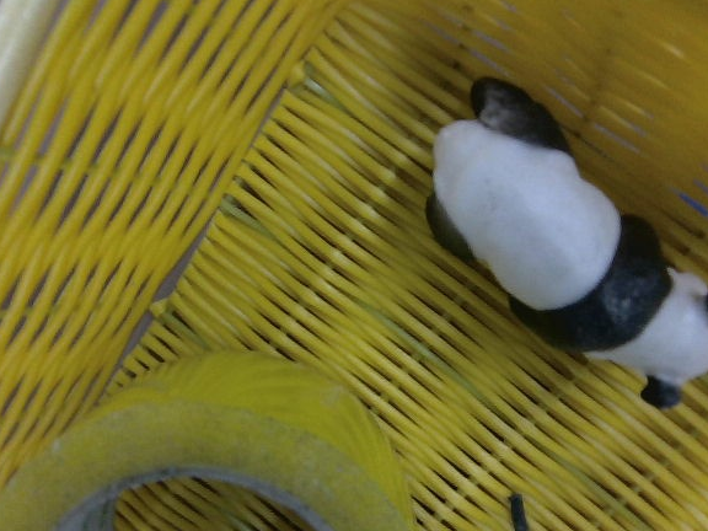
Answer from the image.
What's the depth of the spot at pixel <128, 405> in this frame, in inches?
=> 4.1 in.
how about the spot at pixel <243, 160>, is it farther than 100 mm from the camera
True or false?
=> True.
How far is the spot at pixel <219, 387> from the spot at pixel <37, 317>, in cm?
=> 7.3 cm.
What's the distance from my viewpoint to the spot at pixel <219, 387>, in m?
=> 0.109 m.
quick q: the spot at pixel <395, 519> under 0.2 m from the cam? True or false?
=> True.
